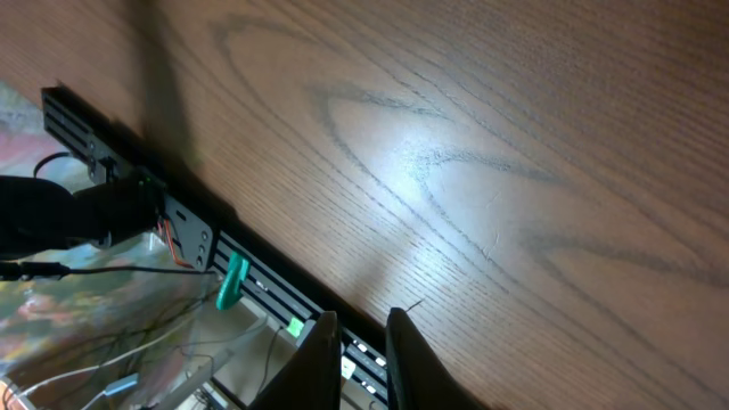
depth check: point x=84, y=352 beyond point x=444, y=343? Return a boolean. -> true
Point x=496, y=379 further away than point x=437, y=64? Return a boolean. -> true
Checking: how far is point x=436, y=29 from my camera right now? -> 23.4 centimetres
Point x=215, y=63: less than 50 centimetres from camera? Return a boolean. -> true
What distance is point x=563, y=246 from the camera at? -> 24.4 centimetres
